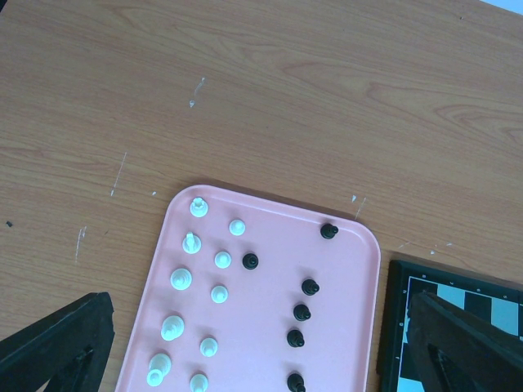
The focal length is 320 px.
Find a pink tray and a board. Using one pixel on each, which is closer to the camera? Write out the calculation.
Pink tray: pixel (255, 359), depth ≈ 29.6 cm
Board: pixel (493, 301), depth ≈ 33.2 cm
Depths: 29.6 < 33.2
Closer: pink tray
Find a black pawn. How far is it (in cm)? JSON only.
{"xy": [329, 230], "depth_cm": 32.8}
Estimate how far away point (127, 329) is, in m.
0.29
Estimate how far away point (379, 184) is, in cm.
36.1
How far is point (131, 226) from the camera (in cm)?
30.9
